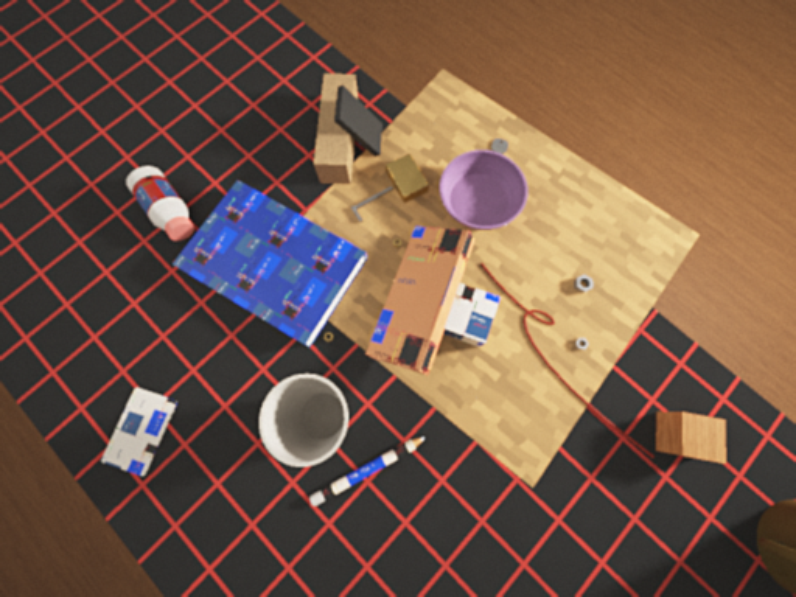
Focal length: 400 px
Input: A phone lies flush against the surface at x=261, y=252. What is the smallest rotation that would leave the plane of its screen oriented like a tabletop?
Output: 0°
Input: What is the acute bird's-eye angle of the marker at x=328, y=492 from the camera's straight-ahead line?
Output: 62°
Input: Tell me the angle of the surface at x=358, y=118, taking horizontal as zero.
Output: 56°
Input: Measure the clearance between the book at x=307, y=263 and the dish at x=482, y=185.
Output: 114 mm
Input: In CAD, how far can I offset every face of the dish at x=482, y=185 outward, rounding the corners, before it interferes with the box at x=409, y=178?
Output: 18 mm
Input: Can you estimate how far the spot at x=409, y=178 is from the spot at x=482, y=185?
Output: 99 mm
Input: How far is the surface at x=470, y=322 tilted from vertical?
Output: 90°
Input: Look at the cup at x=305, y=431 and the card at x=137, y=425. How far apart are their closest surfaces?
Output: 144 mm
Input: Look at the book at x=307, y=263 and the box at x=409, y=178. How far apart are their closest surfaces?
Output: 92 mm
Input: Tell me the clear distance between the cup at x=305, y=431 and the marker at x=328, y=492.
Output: 41 mm
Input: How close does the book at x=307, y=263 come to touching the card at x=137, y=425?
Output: 132 mm
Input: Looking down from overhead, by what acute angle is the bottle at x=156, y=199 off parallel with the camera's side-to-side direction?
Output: 52°
